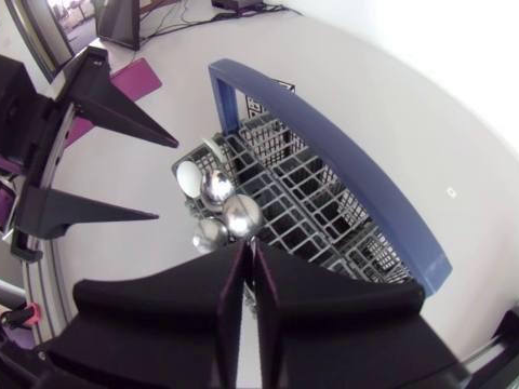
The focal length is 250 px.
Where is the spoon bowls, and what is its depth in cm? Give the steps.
Pixel: (228, 212)
Endpoints: (226, 224), (259, 205)
Size in pixels = √((259 - 226)² + (224 - 205)²) = 38 px
Physical size ≈ 2.8 cm
Distance from the camera = focal length · physical size / size in pixels = 250 · 2.8 / 38 = 18.4 cm
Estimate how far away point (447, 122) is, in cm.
38.7
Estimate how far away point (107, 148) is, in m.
0.44
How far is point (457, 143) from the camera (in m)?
0.36
